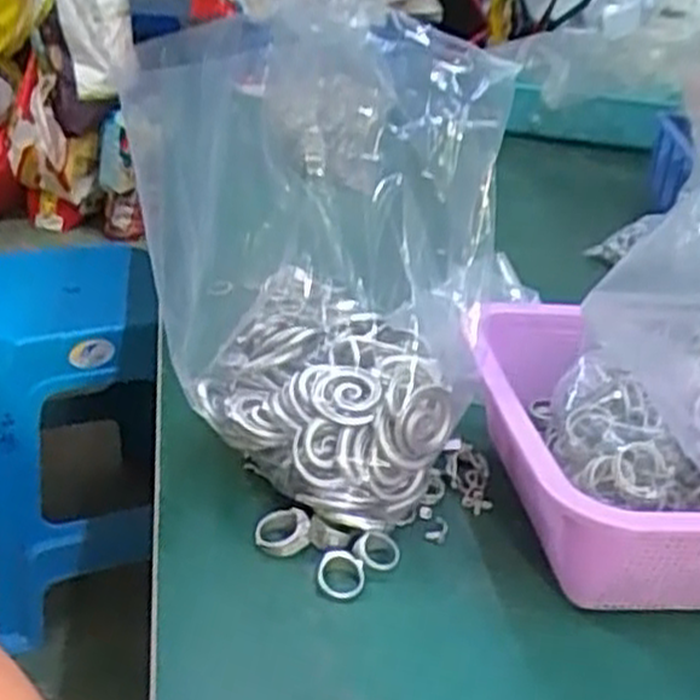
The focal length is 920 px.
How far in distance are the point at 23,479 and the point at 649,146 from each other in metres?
0.956

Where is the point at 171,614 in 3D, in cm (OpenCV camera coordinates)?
(-8.3, 12.3, 41.9)

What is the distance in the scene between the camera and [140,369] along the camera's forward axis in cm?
123.5

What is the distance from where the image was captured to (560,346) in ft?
1.873

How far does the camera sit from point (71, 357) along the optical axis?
46.16 inches

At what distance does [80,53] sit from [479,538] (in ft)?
6.736

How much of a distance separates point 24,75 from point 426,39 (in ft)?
7.161

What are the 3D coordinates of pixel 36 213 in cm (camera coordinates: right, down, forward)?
(-86.9, -37.9, 253.1)

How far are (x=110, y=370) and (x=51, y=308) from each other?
12.2cm

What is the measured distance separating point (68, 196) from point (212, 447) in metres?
2.076

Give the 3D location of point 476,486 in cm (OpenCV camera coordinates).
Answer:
(7.3, 7.9, 52.8)

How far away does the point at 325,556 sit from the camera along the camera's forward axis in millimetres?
454

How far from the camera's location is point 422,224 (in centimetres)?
46.5

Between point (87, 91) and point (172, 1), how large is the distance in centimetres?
31.8

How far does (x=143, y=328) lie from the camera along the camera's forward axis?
1.195 meters

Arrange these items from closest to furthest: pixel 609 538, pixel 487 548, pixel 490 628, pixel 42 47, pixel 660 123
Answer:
pixel 609 538, pixel 490 628, pixel 487 548, pixel 660 123, pixel 42 47

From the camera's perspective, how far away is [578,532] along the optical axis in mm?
405

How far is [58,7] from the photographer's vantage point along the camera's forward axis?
2.233 meters

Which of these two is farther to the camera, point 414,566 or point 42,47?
point 42,47

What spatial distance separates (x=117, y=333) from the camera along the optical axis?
1221mm

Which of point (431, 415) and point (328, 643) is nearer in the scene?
point (328, 643)

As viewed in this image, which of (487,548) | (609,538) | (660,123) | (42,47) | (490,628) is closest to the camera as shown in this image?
(609,538)
